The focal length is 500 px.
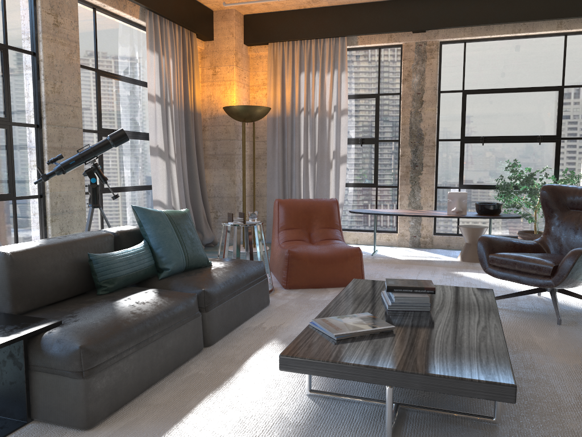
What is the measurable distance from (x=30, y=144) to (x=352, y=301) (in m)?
3.25

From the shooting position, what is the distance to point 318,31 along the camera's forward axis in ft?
22.2

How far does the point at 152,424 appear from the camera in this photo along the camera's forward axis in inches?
83.8

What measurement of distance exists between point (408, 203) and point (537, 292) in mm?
3017

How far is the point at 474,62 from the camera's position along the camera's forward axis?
645 cm

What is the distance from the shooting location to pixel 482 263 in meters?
3.92

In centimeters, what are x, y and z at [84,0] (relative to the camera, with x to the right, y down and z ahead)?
(-202, -213, 494)

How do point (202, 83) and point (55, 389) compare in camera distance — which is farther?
point (202, 83)

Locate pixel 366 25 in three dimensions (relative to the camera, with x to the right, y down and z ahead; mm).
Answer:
(981, -2515, 6569)

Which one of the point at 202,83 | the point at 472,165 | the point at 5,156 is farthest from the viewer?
the point at 202,83

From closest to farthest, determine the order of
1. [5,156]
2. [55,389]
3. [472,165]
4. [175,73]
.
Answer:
[55,389]
[5,156]
[175,73]
[472,165]

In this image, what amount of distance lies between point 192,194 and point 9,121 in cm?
260

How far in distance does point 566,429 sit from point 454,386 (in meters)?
0.65

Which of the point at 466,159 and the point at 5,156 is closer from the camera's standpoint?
the point at 5,156

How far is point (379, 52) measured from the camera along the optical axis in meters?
6.81

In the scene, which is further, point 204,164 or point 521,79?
point 204,164

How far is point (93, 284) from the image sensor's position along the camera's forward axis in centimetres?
290

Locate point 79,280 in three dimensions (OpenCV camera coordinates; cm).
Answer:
(-116, 34, 278)

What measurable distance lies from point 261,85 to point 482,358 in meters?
5.98

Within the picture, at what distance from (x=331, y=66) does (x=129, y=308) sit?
16.8 ft

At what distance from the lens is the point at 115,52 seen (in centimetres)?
545

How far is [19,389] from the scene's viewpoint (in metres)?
2.12

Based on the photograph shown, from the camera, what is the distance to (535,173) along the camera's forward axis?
5712mm
